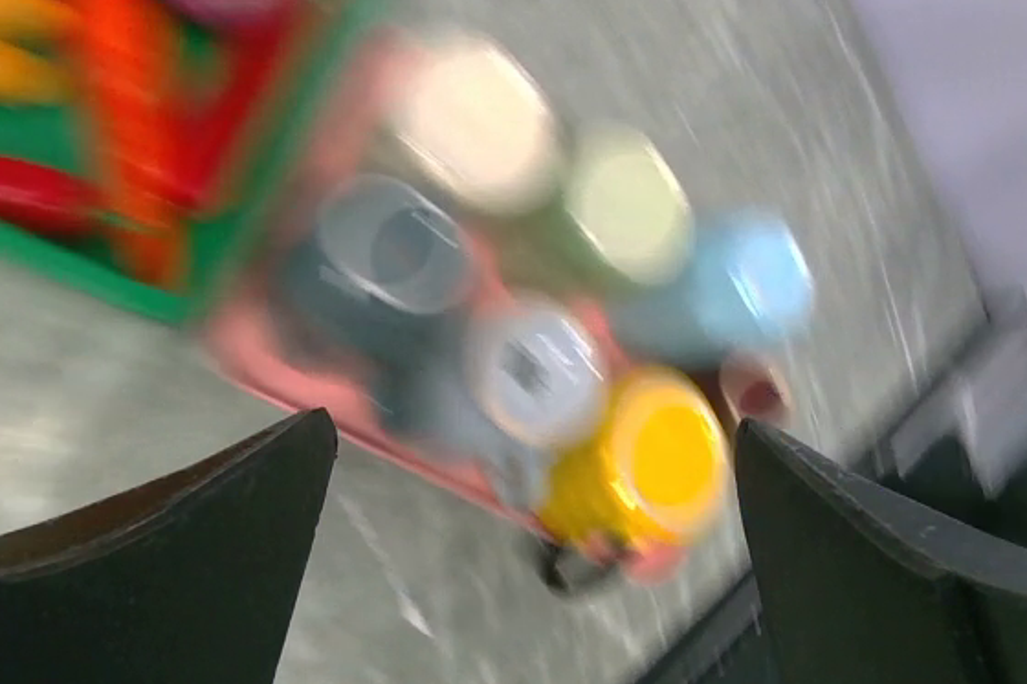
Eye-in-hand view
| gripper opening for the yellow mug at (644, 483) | 7.8 centimetres |
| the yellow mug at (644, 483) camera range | 35.4 centimetres |
